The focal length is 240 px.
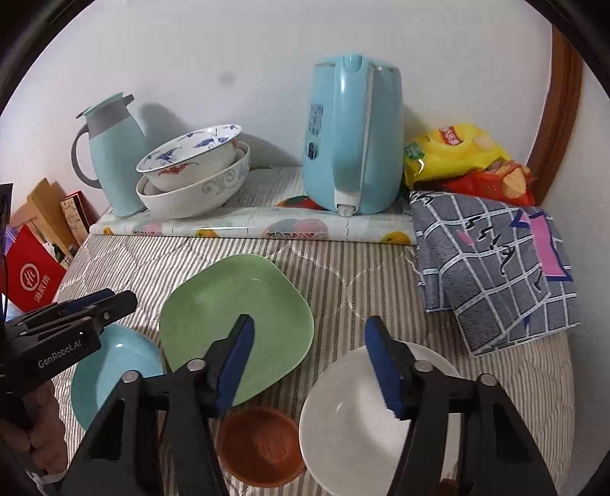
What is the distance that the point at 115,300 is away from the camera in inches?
5.09

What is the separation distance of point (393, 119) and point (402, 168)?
79mm

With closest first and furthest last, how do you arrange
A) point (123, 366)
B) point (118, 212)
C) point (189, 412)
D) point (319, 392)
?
point (189, 412)
point (319, 392)
point (123, 366)
point (118, 212)

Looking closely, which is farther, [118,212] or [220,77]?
[118,212]

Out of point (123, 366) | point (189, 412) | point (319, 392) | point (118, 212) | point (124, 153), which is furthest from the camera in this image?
point (118, 212)

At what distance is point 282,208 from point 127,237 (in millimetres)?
294

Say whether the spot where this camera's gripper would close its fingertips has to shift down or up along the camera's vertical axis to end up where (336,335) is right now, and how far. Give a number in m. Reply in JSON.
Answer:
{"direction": "down", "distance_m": 0.037}

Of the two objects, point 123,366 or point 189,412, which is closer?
point 189,412

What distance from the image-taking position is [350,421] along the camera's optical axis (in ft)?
0.485

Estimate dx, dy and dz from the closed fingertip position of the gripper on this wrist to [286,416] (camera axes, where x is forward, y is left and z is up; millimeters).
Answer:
(20, 19, -82)

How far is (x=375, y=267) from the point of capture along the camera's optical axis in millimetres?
267

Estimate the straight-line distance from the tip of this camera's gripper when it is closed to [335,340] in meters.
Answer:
0.100

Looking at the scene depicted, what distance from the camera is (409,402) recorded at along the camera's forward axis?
6.2cm

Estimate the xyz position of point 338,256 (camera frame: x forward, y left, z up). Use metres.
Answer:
(0.279, -0.035, 0.004)

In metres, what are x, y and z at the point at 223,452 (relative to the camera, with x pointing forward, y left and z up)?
(0.128, 0.067, -0.150)

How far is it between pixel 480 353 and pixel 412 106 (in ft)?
1.257

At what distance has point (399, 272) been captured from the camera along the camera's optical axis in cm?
26.0

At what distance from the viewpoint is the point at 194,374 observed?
6.7 centimetres

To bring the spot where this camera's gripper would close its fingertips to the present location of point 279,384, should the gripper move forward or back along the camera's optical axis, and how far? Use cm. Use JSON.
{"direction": "forward", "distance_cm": 6.3}

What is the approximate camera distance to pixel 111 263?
294mm

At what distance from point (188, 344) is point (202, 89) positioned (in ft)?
1.358

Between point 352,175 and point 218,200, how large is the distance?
7.34 inches

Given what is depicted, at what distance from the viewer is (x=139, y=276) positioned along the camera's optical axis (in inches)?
10.79

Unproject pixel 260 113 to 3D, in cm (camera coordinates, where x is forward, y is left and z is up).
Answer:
(35.2, 8.7, 25.8)

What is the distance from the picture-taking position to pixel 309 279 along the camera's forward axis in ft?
0.859

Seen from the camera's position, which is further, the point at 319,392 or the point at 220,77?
the point at 220,77

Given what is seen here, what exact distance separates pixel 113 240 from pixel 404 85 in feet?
1.919
